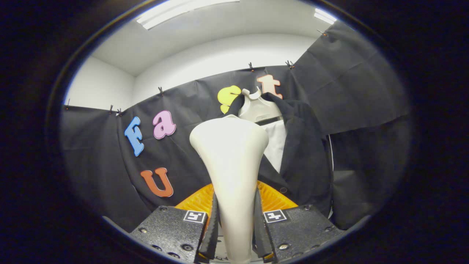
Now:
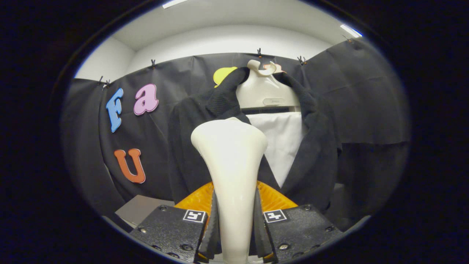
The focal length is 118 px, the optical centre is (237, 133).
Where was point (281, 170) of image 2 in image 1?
[279, 162]
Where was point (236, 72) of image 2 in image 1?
[236, 99]
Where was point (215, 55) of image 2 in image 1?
[215, 77]
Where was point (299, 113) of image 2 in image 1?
[281, 120]
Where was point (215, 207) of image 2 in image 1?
on the gripper
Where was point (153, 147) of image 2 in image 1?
[178, 164]
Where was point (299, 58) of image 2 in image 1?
[287, 63]
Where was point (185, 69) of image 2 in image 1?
[192, 94]
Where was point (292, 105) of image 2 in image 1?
[277, 115]
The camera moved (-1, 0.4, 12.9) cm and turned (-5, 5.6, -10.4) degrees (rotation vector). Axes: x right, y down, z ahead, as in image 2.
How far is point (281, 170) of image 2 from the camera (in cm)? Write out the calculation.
Match in image 1: (279, 162)
Lens distortion: too large to triangulate
Depth ≈ 18.7 cm
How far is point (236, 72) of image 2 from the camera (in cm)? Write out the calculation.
Match in image 1: (236, 99)
Lens distortion: too large to triangulate
Depth ≈ 22.2 cm
